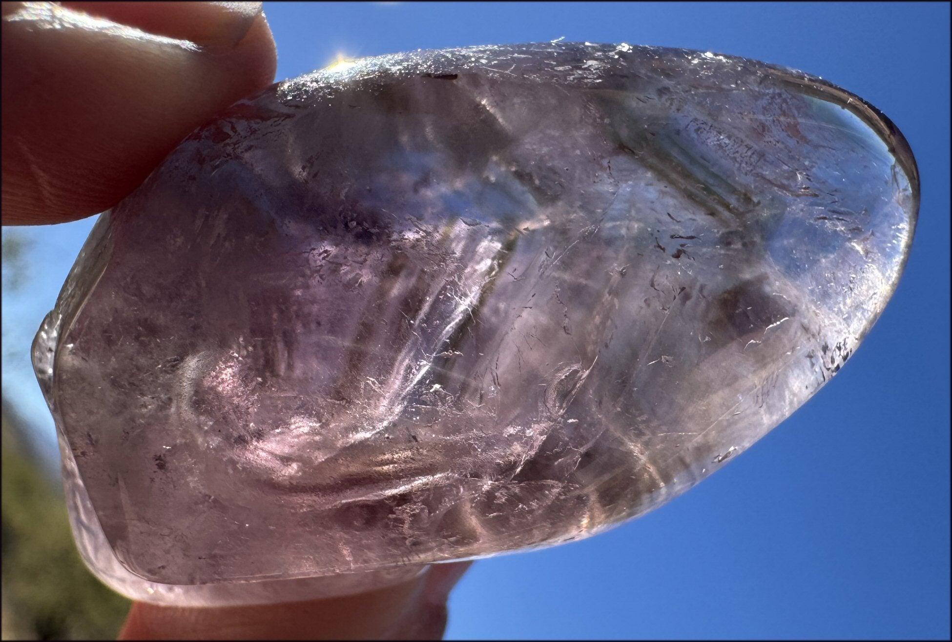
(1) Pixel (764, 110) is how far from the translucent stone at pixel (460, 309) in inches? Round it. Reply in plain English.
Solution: Straight line: 1 inch.
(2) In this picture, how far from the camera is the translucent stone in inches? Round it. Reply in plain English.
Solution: About 2 inches from the camera.
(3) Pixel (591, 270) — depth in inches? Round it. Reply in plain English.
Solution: 2 inches.
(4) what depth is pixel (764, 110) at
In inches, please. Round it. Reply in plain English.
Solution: Around 2 inches.
